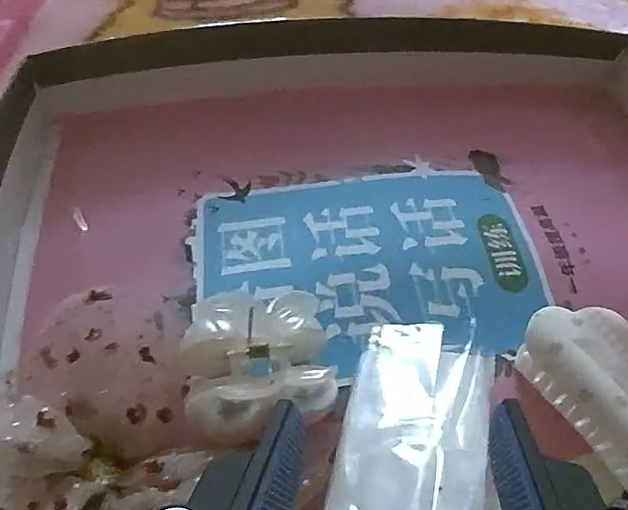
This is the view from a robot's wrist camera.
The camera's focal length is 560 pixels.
Input: Let me know the depth of the spot at (220, 358).
1. 21.4 centimetres 2. 9.8 centimetres 3. 31.8 centimetres 4. 14.5 centimetres
Output: 4.
Input: Would you say the shallow open box at (13, 177) sits under 8 centimetres away from the camera?
1. Yes 2. No
Output: 2.
Input: Pick the nearer of the dotted fabric bow at (49, 441) and the spot at (369, 402).
1. the dotted fabric bow at (49, 441) 2. the spot at (369, 402)
Output: 1.
Input: Is it the spot at (614, 48) or the spot at (420, 223) that's farther from the camera?
1. the spot at (614, 48) 2. the spot at (420, 223)
Output: 1.
Input: Say the depth of the spot at (104, 504).
1. 19.0 centimetres 2. 7.5 centimetres 3. 30.1 centimetres 4. 12.0 centimetres
Output: 4.
Input: Estimate the distance from the camera to the spot at (545, 158).
1. 83.7 centimetres 2. 23.1 centimetres 3. 35.5 centimetres 4. 54.5 centimetres
Output: 2.
Input: Let me know the depth of the spot at (51, 122).
1. 23.1 centimetres 2. 48.9 centimetres
Output: 1.
Input: What is the true 3D distance from the spot at (614, 48) to the dotted fabric bow at (49, 441)?
1. 16.4 centimetres 2. 29.6 centimetres 3. 97.0 centimetres 4. 53.6 centimetres
Output: 2.
